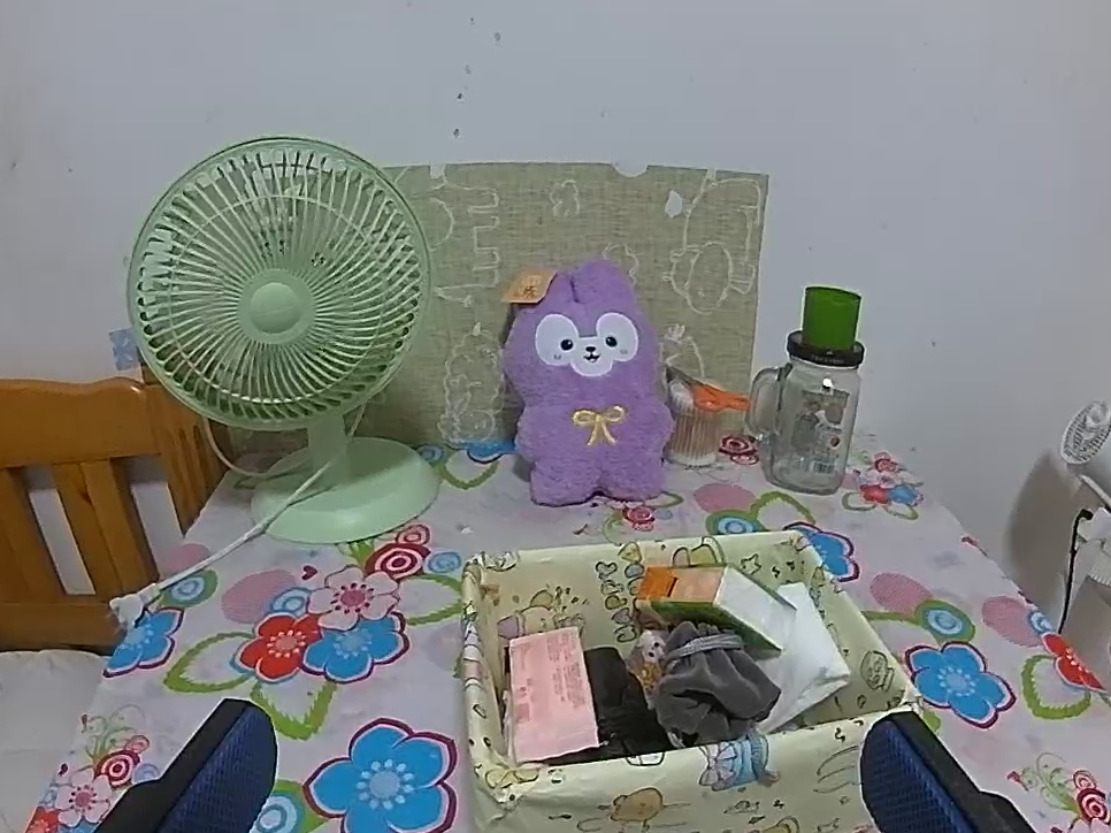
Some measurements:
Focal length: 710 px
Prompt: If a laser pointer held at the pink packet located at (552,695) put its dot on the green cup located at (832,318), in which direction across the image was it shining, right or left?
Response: Right

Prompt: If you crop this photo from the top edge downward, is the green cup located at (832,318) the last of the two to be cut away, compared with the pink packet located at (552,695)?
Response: No

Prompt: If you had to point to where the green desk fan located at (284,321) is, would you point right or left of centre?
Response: Left

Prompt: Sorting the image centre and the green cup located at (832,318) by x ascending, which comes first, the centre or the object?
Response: The centre

